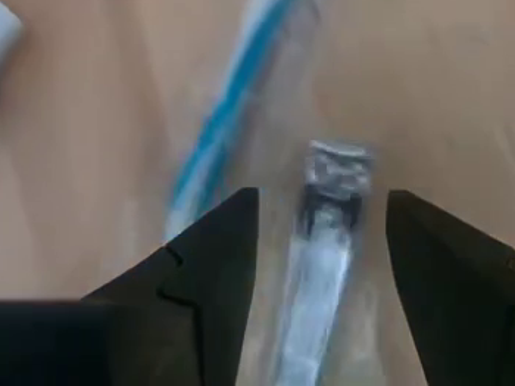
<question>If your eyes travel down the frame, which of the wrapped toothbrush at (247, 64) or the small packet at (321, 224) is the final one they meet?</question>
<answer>the small packet</answer>
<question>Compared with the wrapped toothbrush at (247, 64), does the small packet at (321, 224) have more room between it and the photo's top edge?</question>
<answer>yes</answer>
